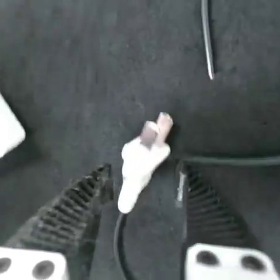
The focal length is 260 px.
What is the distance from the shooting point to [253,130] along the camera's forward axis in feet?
0.400

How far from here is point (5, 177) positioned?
5.71 inches

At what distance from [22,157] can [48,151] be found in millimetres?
15

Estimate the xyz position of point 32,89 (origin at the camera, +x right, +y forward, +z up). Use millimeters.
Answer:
(-51, 125, 24)

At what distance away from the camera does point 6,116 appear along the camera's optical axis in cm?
12.0

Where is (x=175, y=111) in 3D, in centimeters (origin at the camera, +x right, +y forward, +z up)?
(1.6, 12.2, 1.3)

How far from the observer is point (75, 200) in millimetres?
101

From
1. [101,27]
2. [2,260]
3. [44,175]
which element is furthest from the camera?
[44,175]

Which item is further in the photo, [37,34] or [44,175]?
[44,175]

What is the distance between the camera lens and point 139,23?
0.110m

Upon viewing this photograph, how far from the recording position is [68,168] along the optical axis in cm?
13.9

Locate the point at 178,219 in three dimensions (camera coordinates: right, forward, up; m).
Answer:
(0.021, 0.144, -0.043)

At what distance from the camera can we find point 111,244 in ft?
0.509

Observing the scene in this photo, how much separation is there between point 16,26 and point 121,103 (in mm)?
57

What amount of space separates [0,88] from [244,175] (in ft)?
0.412

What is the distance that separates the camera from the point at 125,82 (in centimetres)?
11.9

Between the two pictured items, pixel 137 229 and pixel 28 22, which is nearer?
pixel 28 22

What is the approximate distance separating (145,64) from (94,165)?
57 millimetres

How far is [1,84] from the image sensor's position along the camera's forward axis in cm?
12.5

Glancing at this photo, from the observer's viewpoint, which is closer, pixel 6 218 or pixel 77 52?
pixel 77 52

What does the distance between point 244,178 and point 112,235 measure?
0.079 metres

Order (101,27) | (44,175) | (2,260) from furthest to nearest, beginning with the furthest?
(44,175), (101,27), (2,260)
